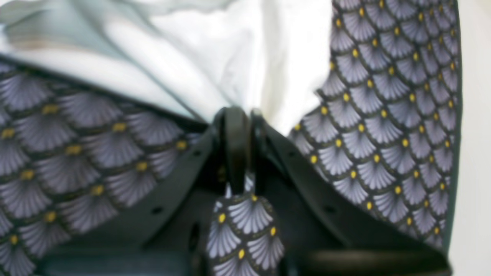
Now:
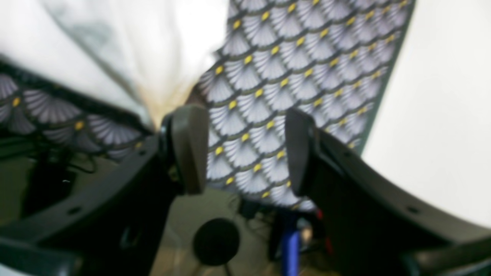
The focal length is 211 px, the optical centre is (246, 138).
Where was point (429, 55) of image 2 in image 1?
[487, 181]
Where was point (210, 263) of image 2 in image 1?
out of view
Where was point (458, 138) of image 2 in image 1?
out of view
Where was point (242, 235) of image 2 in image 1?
out of view
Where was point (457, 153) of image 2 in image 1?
out of view
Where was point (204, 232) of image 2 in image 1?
out of view
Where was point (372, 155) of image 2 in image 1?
out of view
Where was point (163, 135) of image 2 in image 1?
on the gripper
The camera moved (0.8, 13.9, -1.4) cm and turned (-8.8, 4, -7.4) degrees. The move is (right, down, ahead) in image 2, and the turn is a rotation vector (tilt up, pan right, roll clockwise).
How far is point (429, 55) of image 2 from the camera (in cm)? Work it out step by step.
In image 1: (487, 181)
Lens distortion: too large to triangulate
Estimated depth ≈ 24.5 cm
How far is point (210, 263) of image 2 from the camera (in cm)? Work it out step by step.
In image 1: out of view, so can't triangulate
Estimated depth ≈ 91.1 cm
